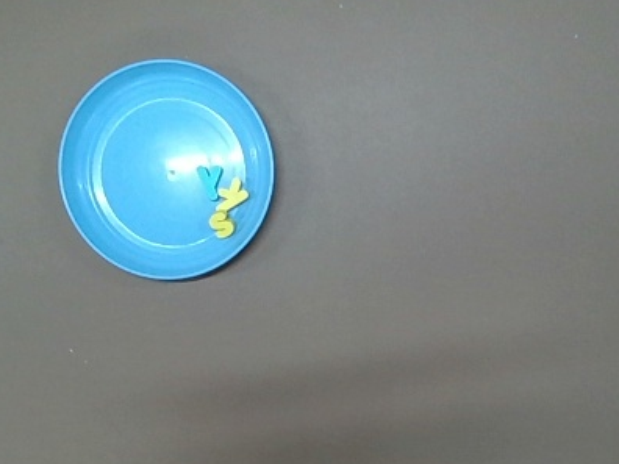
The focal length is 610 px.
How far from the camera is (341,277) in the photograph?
578 mm

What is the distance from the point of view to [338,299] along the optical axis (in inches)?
22.76

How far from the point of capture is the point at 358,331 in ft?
1.895

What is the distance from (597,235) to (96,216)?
471mm

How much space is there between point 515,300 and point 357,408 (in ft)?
0.602

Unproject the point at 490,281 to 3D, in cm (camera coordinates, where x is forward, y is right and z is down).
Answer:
(57.2, 17.1, 4.8)

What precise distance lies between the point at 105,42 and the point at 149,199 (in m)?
0.152

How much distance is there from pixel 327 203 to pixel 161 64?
0.195 meters

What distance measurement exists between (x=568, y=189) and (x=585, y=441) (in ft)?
0.800

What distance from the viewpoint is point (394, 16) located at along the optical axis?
22.56 inches

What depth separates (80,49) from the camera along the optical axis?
58.6 cm

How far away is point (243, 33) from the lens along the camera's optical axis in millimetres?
580

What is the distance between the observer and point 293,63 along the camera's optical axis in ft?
1.895

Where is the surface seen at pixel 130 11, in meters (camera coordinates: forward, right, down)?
(0.584, -0.167, -0.204)

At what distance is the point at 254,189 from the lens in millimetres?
568

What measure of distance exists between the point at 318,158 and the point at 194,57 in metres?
0.149

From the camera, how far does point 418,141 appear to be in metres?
0.574

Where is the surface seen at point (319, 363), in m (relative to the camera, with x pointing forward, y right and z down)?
(0.579, 0.010, 0.128)
